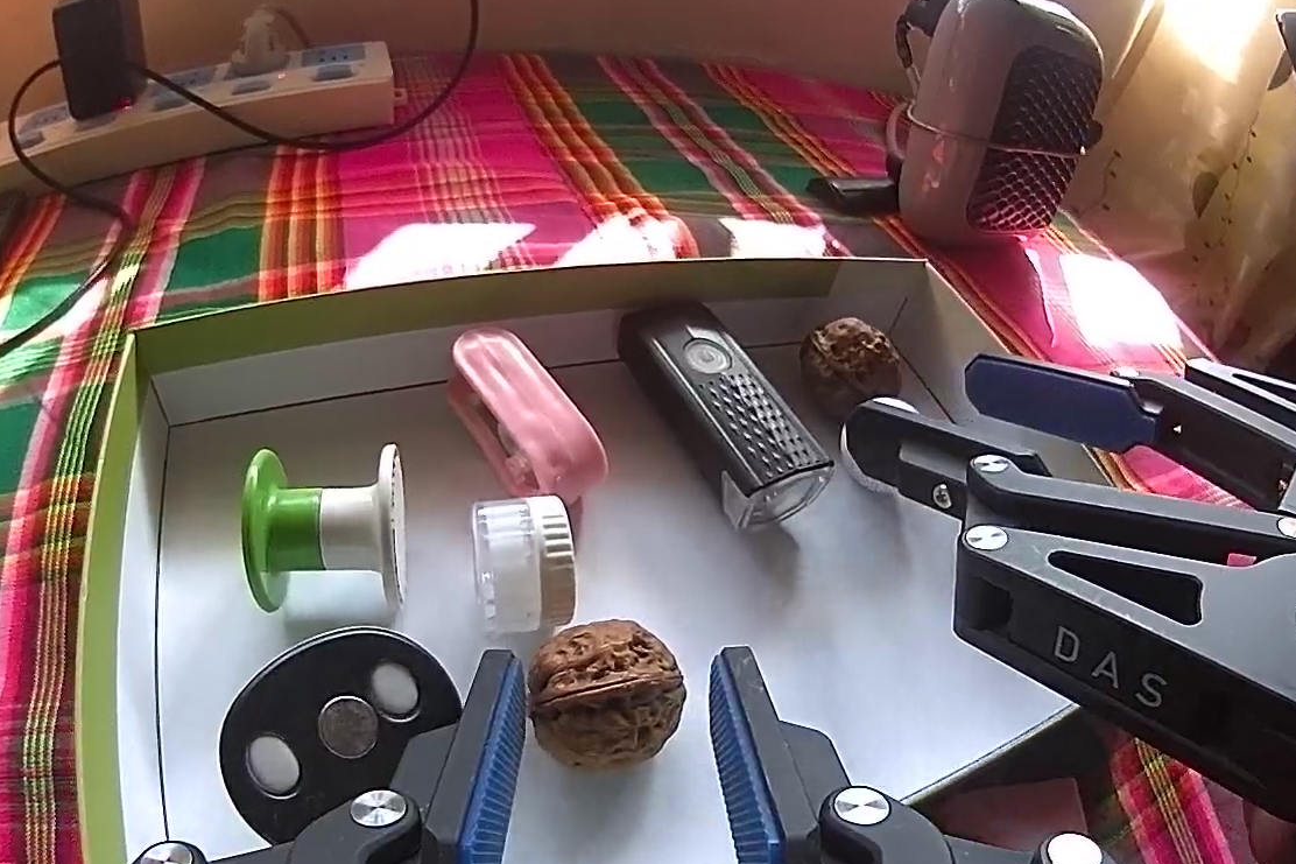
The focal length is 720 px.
Operator: Estimate the pink case seen at (520, 418)'s real width, not how big it looks in the image. Answer in a sentence.
Robot: A grasp on the pink case seen at (520, 418) requires a jaw opening of about 0.024 m.
Operator: Between the black disc seen at (325, 723) and the pink case seen at (520, 418), which is at greater depth? Answer in a sentence.
Robot: Of the black disc seen at (325, 723) and the pink case seen at (520, 418), the one sitting further away is the pink case.
Operator: Distance of the pink case seen at (520, 418) relative to the black disc seen at (325, 723)? Answer in a sentence.
Robot: distance from the black disc seen at (325, 723) to the pink case seen at (520, 418) is roughly 0.081 m
